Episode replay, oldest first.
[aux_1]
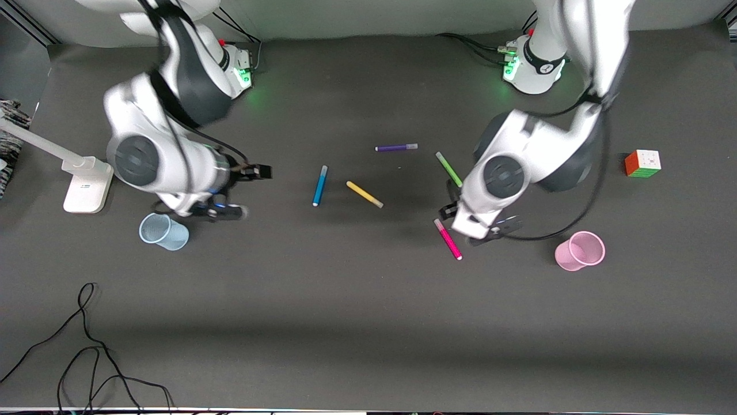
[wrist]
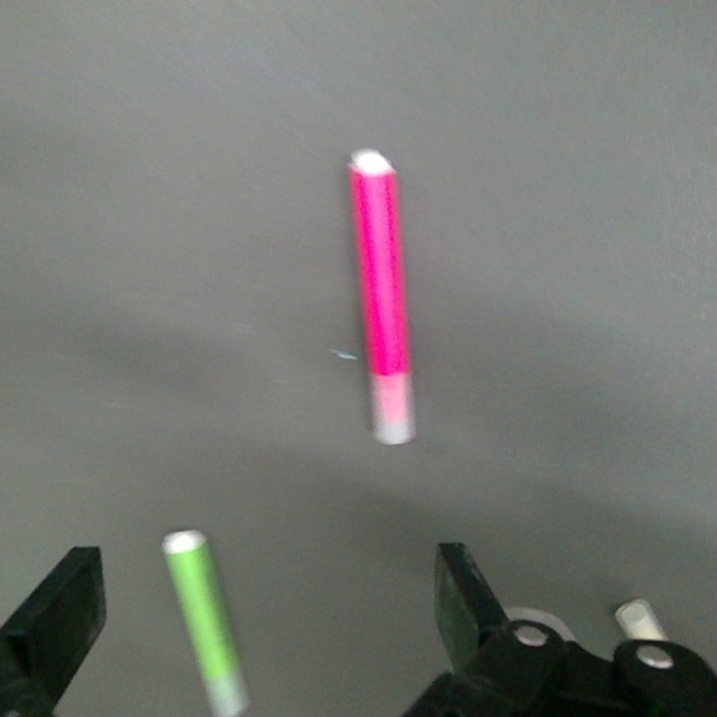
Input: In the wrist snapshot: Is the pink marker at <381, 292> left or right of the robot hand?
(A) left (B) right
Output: (B) right
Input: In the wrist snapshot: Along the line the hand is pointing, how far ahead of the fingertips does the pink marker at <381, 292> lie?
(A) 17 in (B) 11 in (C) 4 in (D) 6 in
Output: (C) 4 in
